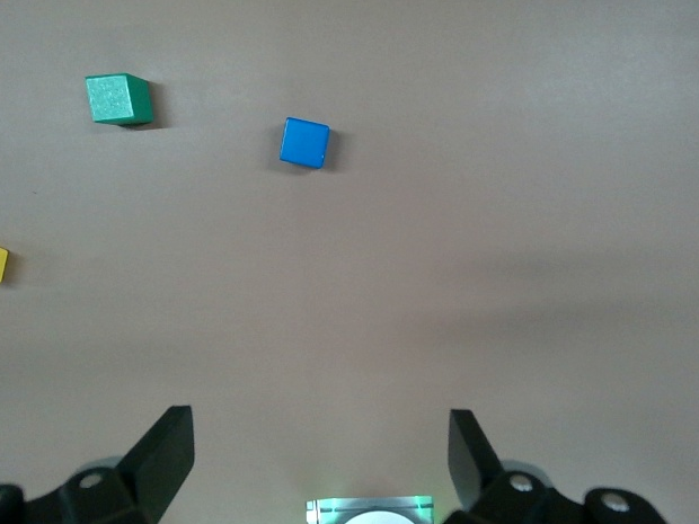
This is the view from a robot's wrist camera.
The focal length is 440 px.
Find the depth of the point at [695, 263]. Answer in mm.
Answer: 578
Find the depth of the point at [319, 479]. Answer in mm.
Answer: 659
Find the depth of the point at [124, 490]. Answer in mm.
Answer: 107
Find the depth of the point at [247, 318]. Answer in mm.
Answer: 600
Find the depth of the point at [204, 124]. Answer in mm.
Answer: 543
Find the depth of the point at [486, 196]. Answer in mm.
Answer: 561
